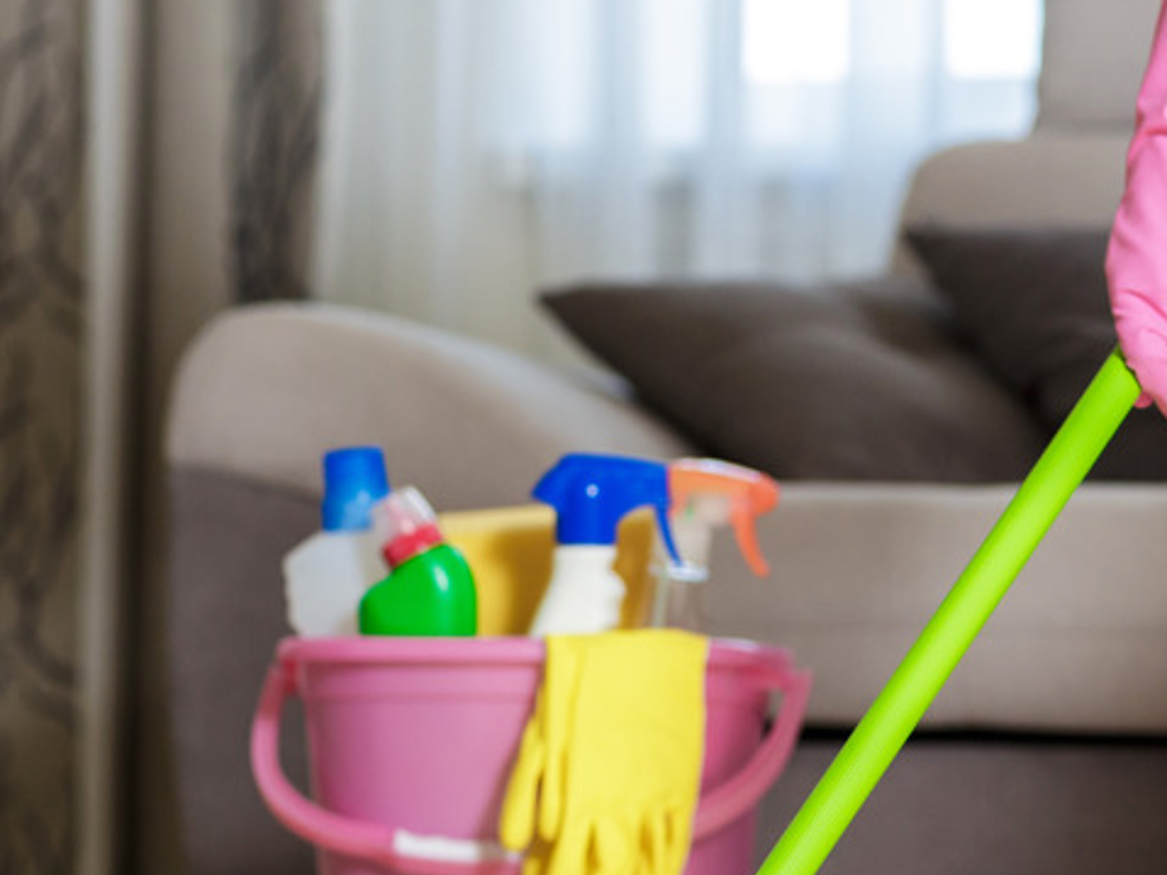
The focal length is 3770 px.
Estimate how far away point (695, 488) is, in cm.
230.1
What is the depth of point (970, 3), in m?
3.734
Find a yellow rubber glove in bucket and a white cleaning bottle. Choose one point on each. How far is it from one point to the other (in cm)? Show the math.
Yellow rubber glove in bucket: at (605, 786), depth ≈ 215.6 cm
White cleaning bottle: at (337, 549), depth ≈ 232.5 cm
Offset across the image ≈ 23.4 cm
Depth offset = 232.5 − 215.6 = 16.9 cm
Distance = √(offset across the image² + depth offset²) = √(23.4² + 16.9²) = 28.9 cm
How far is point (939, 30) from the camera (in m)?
3.685
